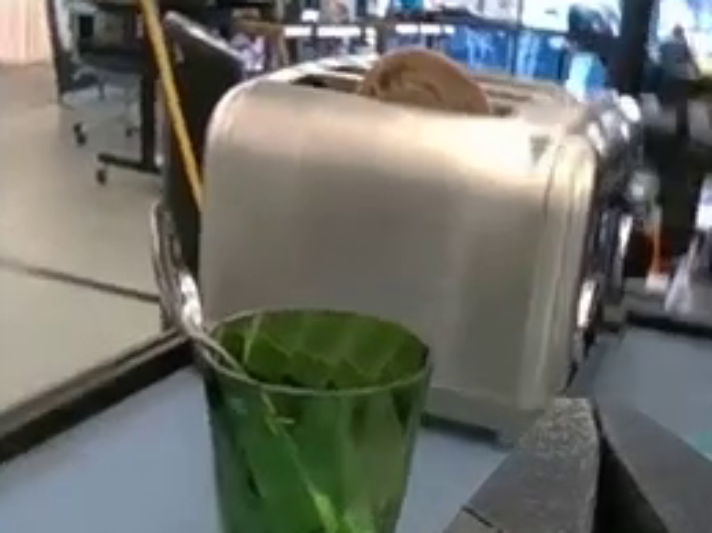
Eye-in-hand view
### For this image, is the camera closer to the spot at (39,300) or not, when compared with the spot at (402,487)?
no

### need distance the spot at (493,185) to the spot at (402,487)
200 mm

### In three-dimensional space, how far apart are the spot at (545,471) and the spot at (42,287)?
3697 mm

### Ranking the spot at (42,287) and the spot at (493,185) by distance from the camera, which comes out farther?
the spot at (42,287)

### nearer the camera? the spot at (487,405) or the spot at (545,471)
the spot at (545,471)

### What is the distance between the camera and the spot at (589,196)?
505 mm

